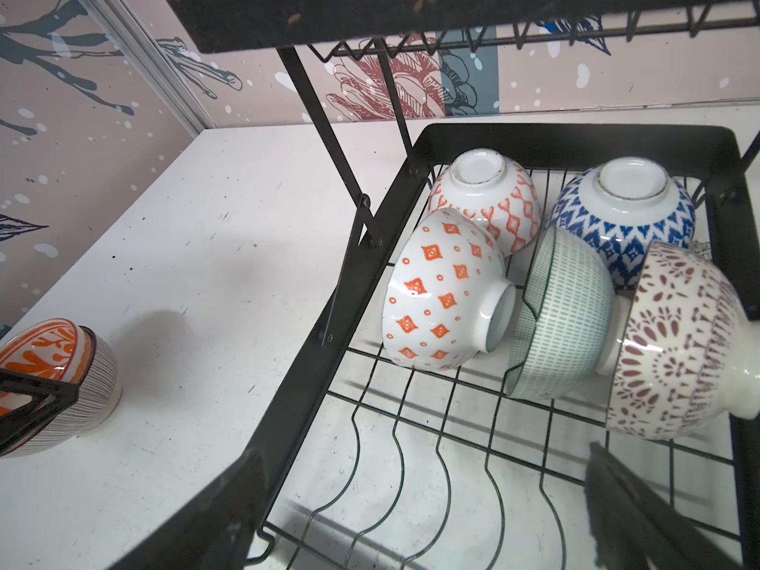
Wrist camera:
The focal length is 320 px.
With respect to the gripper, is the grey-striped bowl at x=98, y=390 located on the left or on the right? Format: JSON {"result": "left"}
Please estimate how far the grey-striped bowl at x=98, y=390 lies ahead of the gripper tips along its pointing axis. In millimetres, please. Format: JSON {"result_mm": 159}
